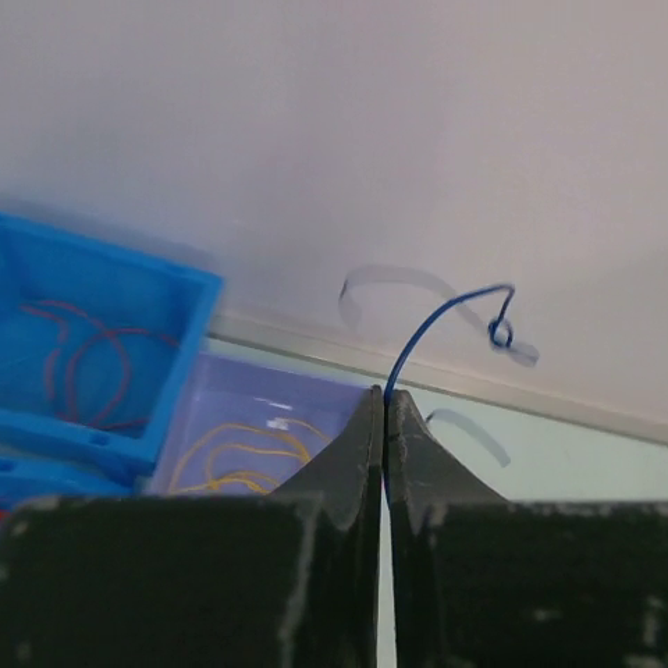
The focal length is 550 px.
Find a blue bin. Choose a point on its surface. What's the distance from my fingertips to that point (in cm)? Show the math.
Where the fingertips would meet: at (386, 403), depth ≈ 14.9 cm
Blue bin: at (41, 376), depth ≈ 45.9 cm
Ahead = object depth - fingertip depth = 45.9 - 14.9 = 31.0 cm
Right of the fingertips ≈ -29.8 cm
Down from the fingertips ≈ 1.5 cm
Total distance = √(ahead² + right² + down²) = √(31.0² + (-29.8)² + 1.5²) = 43.0 cm
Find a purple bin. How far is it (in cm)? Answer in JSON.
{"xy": [251, 423], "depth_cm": 49.0}
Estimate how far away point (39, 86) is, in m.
0.337
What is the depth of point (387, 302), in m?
0.495
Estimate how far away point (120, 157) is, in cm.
37.9
